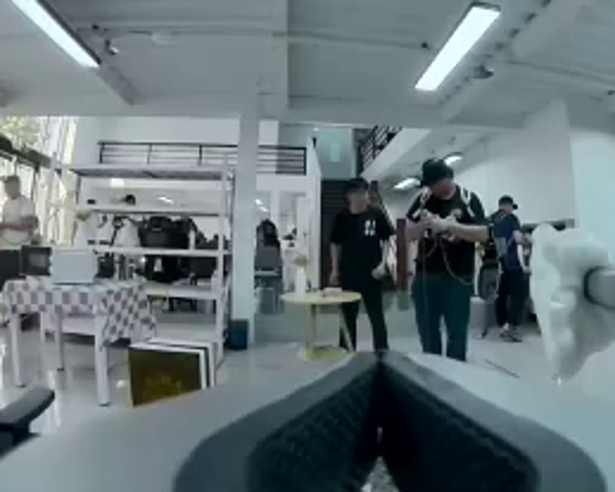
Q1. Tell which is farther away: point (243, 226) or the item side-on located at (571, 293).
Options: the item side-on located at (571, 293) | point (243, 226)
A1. point (243, 226)

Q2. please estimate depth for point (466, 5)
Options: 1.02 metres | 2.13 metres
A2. 2.13 metres

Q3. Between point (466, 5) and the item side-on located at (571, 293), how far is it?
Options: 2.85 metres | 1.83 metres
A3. 2.85 metres

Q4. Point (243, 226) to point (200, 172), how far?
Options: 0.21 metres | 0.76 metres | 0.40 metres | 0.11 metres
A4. 0.76 metres

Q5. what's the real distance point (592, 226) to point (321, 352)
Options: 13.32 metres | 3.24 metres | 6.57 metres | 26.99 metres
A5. 3.24 metres

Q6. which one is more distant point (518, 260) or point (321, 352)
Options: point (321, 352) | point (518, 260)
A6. point (518, 260)

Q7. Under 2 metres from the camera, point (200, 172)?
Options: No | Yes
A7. No

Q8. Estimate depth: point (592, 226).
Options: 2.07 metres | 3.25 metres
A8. 3.25 metres

